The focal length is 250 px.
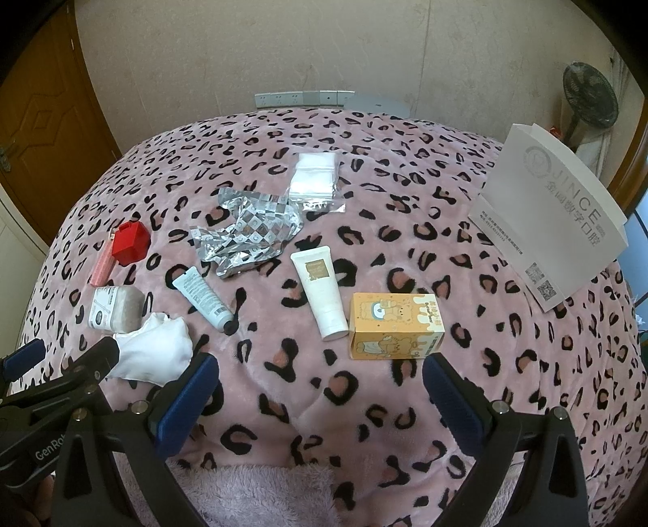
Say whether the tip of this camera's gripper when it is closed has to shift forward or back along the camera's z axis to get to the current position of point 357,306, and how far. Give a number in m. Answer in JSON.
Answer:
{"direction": "forward", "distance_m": 0.086}

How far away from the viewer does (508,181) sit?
0.232 metres

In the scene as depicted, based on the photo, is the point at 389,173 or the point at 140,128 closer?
the point at 389,173

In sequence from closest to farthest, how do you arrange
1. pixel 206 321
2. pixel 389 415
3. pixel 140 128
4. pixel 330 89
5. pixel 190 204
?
pixel 389 415 < pixel 206 321 < pixel 190 204 < pixel 330 89 < pixel 140 128

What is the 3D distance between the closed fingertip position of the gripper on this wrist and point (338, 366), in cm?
10.7

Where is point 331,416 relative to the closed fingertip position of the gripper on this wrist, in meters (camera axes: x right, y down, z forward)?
(0.010, 0.082, 0.067)

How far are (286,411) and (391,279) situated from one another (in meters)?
0.180

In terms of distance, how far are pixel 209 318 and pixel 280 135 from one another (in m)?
0.408

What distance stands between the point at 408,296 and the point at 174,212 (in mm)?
352

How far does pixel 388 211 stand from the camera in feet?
1.066

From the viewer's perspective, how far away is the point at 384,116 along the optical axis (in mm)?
518

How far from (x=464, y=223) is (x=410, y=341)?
0.767ft

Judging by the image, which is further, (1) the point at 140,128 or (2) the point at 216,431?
(1) the point at 140,128

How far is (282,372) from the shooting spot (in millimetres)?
220

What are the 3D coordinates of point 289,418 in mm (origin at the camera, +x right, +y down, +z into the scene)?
(-28, 129, 207)

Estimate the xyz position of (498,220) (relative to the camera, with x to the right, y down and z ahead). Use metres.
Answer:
(0.253, -0.085, 0.279)

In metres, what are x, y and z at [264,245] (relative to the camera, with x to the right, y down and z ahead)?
(-0.062, -0.040, 0.277)

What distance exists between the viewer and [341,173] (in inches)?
14.34

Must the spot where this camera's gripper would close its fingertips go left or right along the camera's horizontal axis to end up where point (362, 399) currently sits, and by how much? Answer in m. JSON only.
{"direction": "right", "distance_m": 0.037}

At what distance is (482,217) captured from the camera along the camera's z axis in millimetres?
305

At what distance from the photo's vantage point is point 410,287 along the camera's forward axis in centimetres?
26.8

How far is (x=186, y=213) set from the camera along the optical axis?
333 millimetres

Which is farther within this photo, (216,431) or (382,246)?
(382,246)

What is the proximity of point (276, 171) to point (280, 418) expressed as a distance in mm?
345

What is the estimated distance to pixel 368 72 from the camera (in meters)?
0.861

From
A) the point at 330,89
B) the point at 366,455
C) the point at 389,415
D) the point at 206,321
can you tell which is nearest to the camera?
the point at 366,455

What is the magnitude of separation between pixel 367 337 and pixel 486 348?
0.503ft
